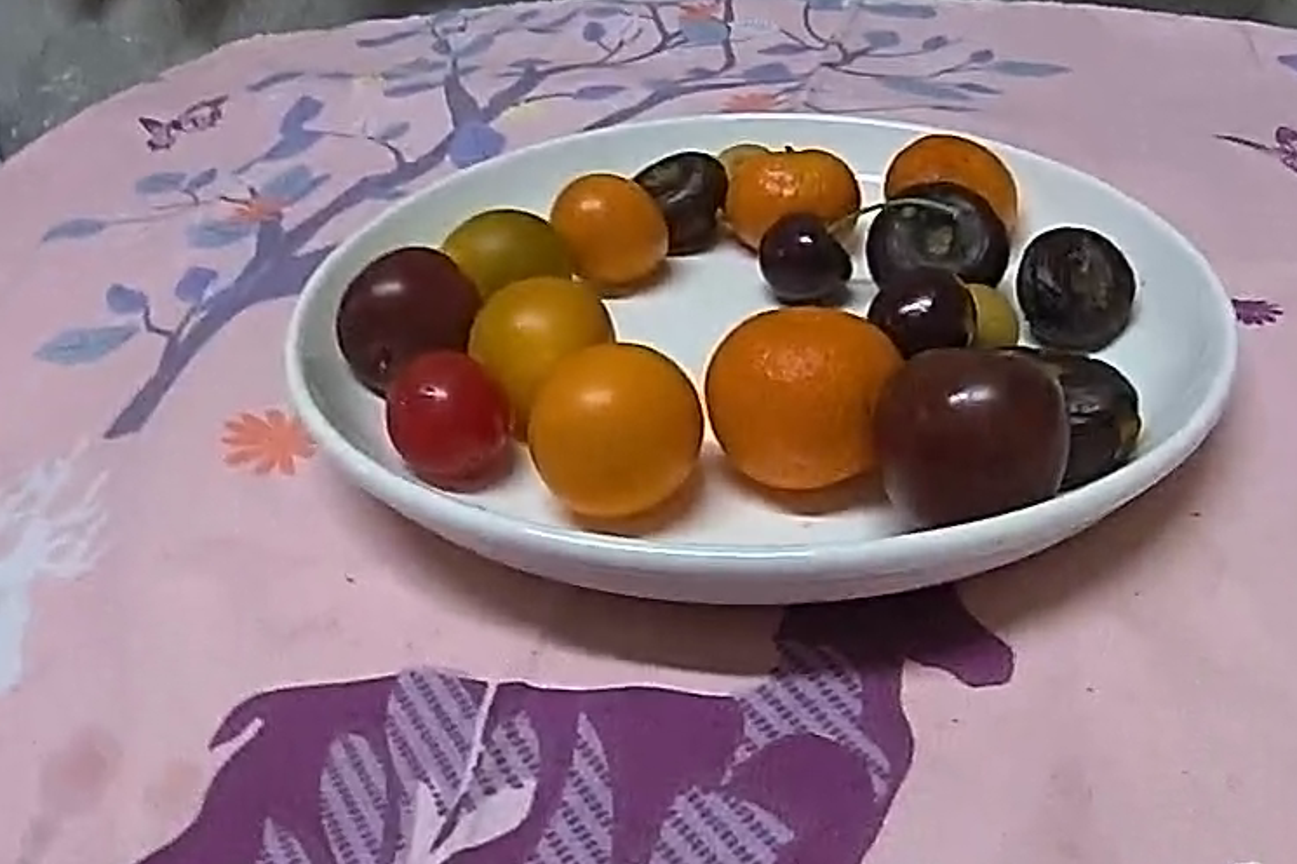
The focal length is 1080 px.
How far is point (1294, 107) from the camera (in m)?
0.49
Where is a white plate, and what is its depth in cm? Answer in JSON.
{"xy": [700, 570], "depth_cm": 18.8}
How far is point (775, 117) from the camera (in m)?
0.38
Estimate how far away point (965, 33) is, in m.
0.57
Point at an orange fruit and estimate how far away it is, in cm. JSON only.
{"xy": [798, 382], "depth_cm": 22.4}
